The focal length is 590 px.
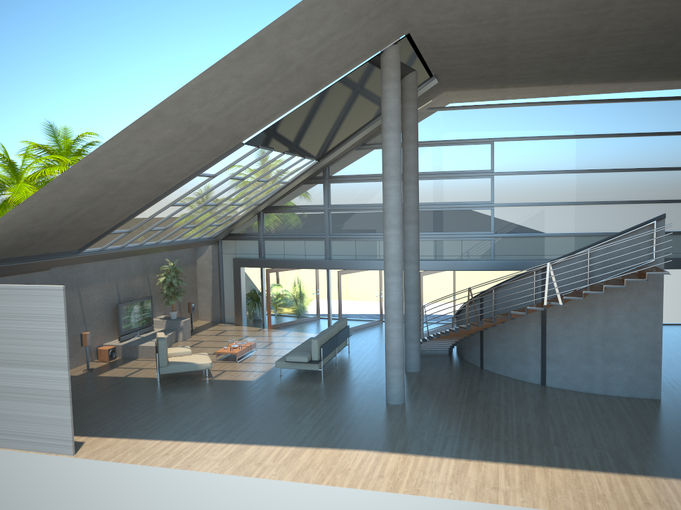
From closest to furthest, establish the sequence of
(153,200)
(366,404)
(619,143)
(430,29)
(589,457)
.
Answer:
(589,457) < (430,29) < (366,404) < (153,200) < (619,143)

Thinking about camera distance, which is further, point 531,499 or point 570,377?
point 570,377

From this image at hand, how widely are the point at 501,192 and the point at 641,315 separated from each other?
6304 mm

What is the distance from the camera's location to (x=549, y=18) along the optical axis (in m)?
10.4

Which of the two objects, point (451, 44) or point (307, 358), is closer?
point (451, 44)

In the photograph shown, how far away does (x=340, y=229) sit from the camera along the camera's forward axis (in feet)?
60.0

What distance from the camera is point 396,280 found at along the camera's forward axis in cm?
1141

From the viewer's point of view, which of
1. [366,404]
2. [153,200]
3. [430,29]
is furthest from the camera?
[153,200]

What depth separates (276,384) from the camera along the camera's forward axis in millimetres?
13122

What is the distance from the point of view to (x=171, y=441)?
9.98 metres

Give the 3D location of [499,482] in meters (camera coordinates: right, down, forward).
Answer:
(2.23, 3.19, 8.27)

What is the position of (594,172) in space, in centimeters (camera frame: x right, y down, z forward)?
(710, -232, 1650)

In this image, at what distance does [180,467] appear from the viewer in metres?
8.99

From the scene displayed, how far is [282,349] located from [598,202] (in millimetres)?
9755

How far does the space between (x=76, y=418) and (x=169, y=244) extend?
6.58 metres

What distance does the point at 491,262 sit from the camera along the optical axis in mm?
16859

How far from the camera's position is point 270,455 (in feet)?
30.6

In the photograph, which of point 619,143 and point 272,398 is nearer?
point 272,398

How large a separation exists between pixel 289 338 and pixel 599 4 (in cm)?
1192

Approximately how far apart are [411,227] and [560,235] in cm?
559

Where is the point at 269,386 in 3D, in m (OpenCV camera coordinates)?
(-1.55, 2.90, 12.94)

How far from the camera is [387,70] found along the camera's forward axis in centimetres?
1110

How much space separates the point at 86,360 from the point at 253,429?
625 cm
